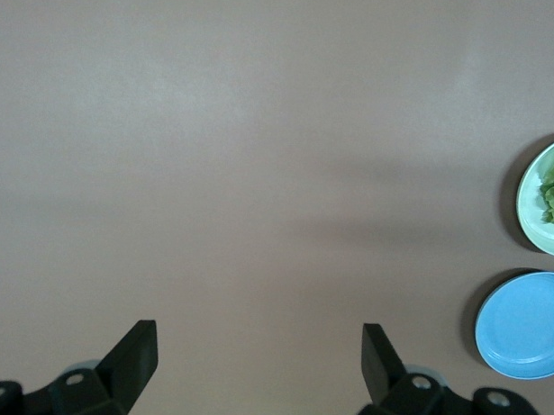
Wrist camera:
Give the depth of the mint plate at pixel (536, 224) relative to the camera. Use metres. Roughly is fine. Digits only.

0.54

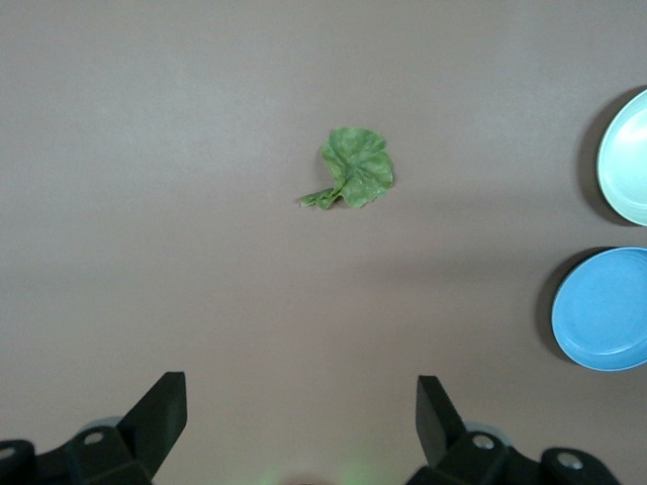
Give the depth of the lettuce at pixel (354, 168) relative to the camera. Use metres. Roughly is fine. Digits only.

0.56

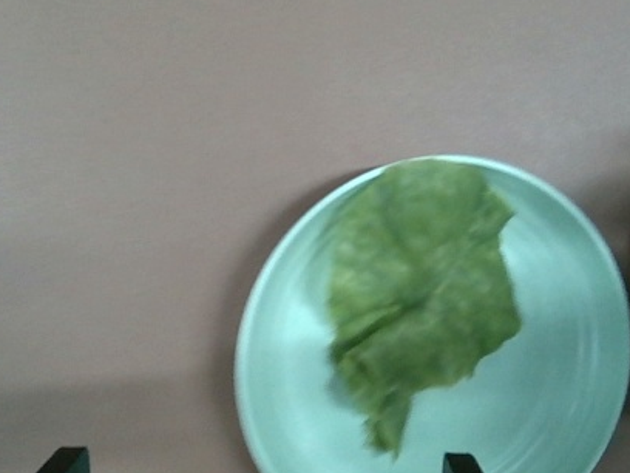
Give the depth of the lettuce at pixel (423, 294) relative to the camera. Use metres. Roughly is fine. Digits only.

0.29

